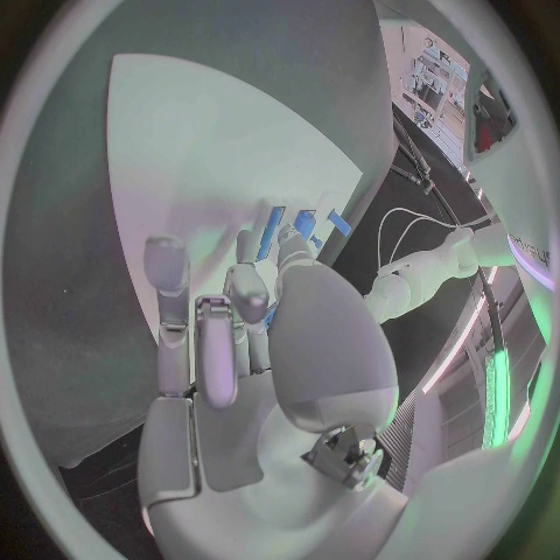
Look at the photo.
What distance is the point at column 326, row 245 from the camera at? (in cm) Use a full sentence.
From the viewpoint of this photo, the point at column 326, row 245 is 42.9 cm away.

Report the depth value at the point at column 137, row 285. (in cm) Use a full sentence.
In this image, the depth of the point at column 137, row 285 is roughly 8.5 cm.

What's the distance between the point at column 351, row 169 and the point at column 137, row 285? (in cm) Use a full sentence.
The real-world distance between the point at column 351, row 169 and the point at column 137, row 285 is approximately 31.5 cm.

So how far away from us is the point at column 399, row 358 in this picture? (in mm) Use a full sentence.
In camera coordinates, the point at column 399, row 358 has a depth of 802 mm.

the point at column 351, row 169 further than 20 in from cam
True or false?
False

